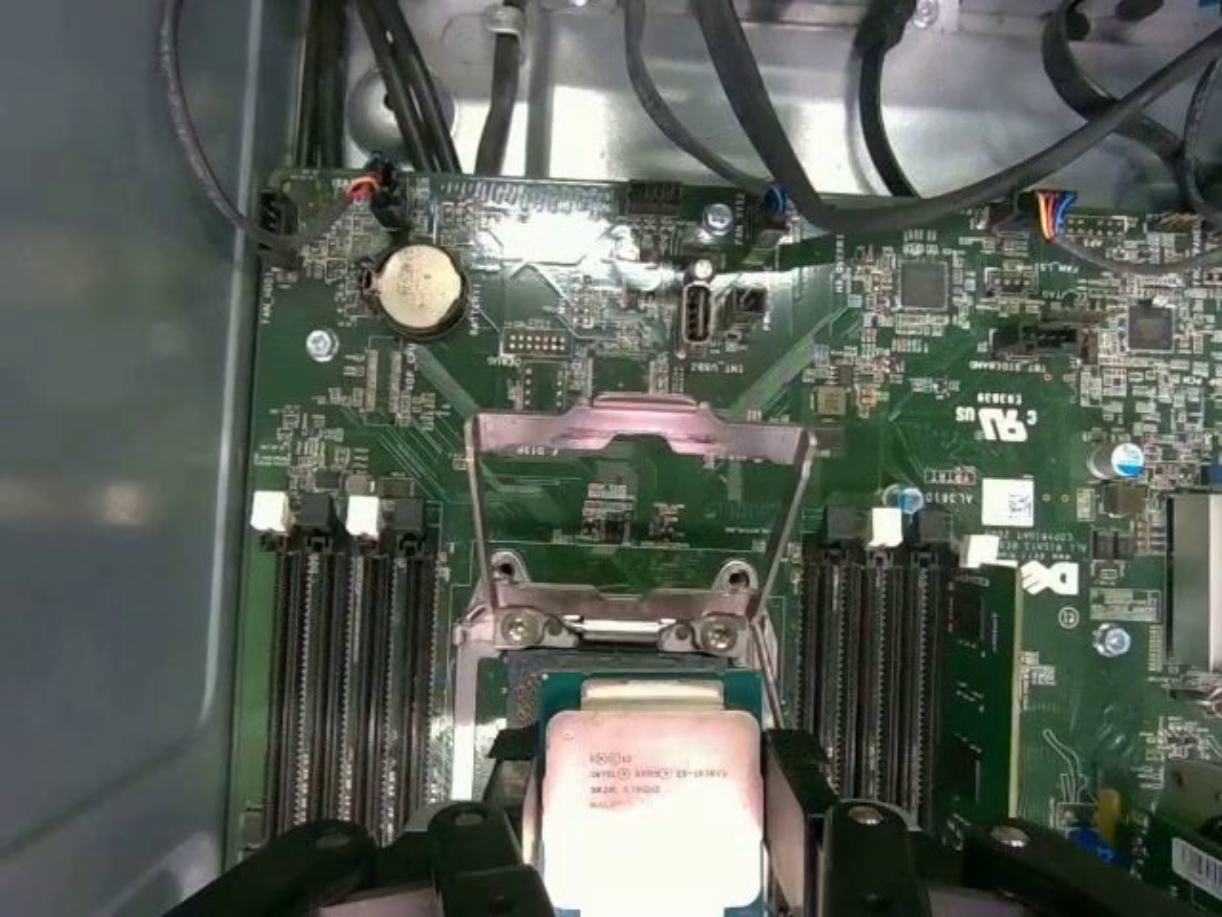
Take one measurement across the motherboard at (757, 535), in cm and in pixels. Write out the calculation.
Real size: about 22.2 cm
Edge pixels: (251, 510), (1209, 559)
Apparent size = sqrt((1209 - 251)^2 + (559 - 510)^2) = 959 px
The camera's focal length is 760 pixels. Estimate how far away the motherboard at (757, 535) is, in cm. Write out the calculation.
Distance = focal length * real size / apparent size = 760 * 22.2 / 959 = 17.6 cm
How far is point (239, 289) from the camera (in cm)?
17.8
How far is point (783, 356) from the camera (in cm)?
18.6
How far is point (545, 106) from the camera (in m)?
0.202
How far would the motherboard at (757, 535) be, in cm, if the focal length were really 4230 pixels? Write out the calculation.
Distance = focal length * real size / apparent size = 4230 * 22.2 / 959 = 97.9 cm
